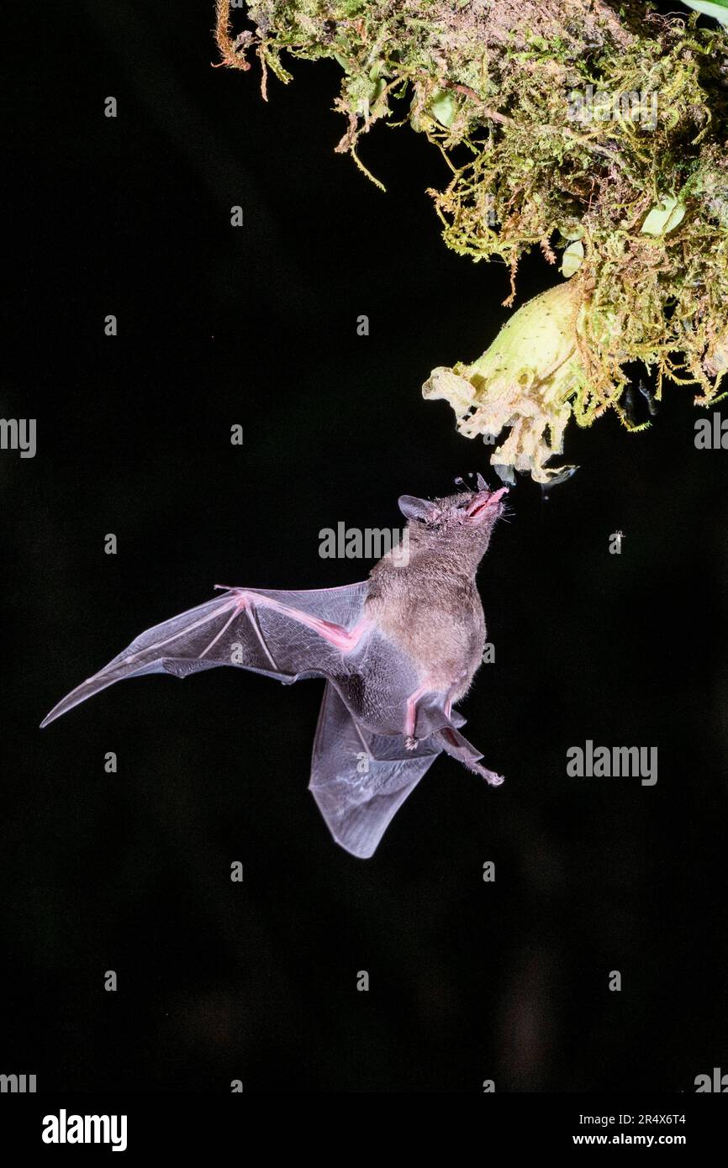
Query: Nearer to camera: the bat in flight, or the spot at pixel column 651, row 57?
Result: the spot at pixel column 651, row 57
Query: The spot at pixel column 537, row 2 is how far from the camera?
Result: 10.5 inches
Query: What's the distance to the spot at pixel column 554, row 388 from the camera position?
Result: 11.7 inches
Query: In this photo, does the spot at pixel column 666, row 185 lie less than 5.7 inches from the point the shot was taken from?
Result: no
